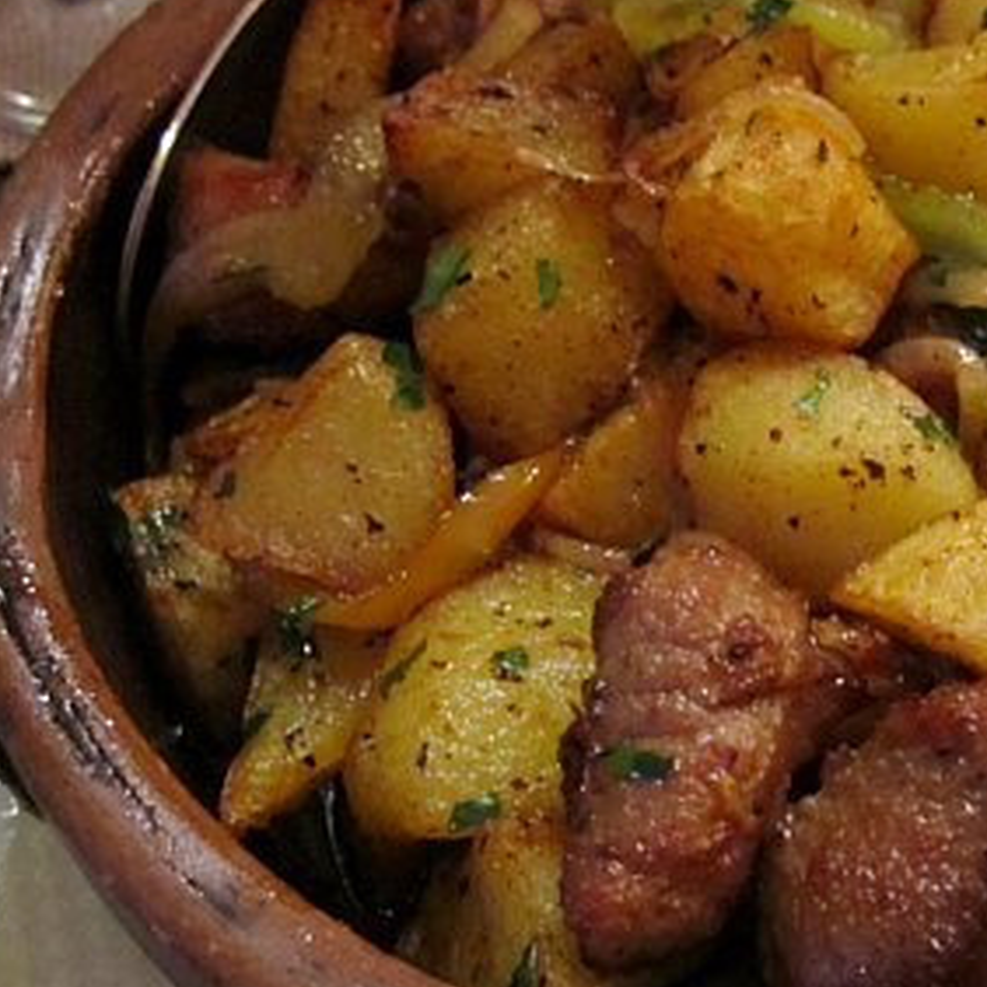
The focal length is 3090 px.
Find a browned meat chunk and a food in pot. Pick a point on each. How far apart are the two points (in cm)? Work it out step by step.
Browned meat chunk: at (684, 747), depth ≈ 31.7 cm
Food in pot: at (855, 470), depth ≈ 33.8 cm
Offset in the image plane ≈ 3.3 cm
Depth offset = 33.8 − 31.7 = 2.1 cm
Total distance = √(offset in the image plane² + depth offset²) = √(3.3² + 2.1²) = 3.9 cm
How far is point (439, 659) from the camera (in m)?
0.334
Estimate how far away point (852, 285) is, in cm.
34.7
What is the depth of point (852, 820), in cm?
31.8
